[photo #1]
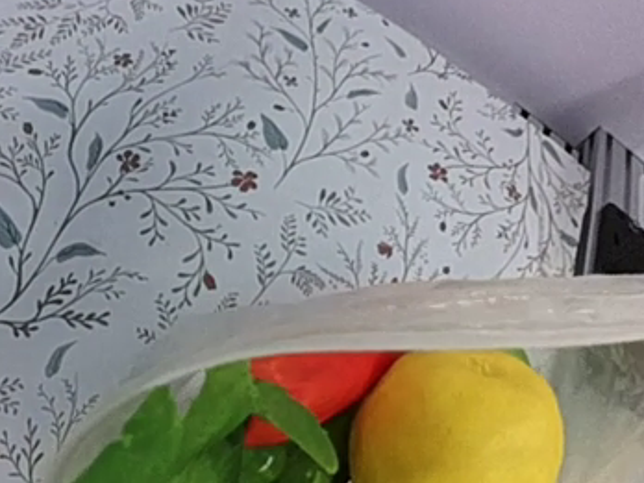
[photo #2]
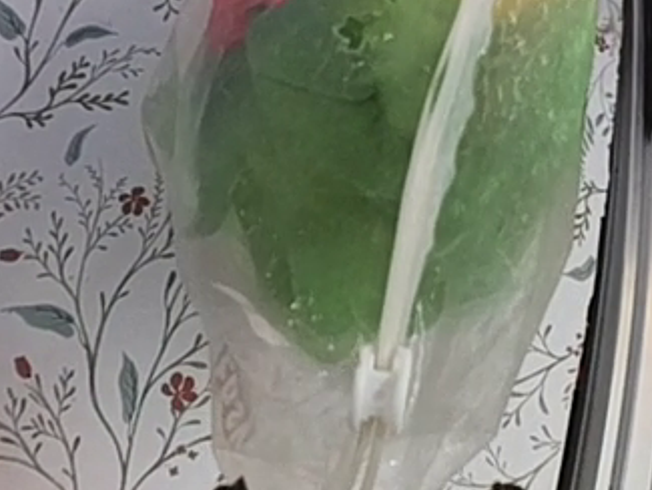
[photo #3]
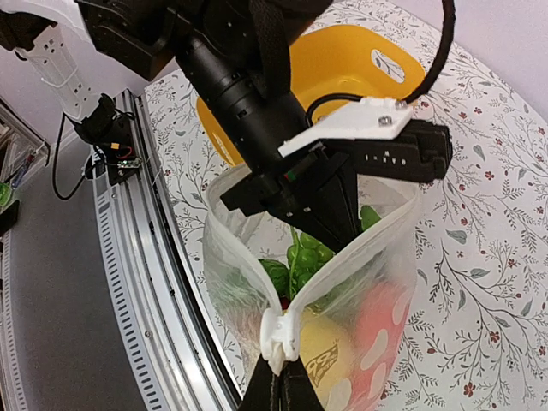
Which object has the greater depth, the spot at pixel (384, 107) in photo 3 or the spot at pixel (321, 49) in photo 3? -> the spot at pixel (321, 49) in photo 3
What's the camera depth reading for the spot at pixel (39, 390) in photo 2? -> 0.26 m
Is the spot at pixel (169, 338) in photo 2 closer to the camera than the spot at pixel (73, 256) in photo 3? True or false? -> true
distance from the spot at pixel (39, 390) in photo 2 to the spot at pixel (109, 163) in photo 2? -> 0.11 m
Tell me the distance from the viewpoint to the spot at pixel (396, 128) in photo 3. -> 0.13 m
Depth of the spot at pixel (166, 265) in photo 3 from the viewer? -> 0.42 m
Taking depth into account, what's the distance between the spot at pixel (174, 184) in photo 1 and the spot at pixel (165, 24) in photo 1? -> 0.15 m
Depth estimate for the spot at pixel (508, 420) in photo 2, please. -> 0.32 m
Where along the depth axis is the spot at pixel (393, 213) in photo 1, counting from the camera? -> 0.44 m
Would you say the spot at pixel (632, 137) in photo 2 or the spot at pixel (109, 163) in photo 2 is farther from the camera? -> the spot at pixel (632, 137) in photo 2
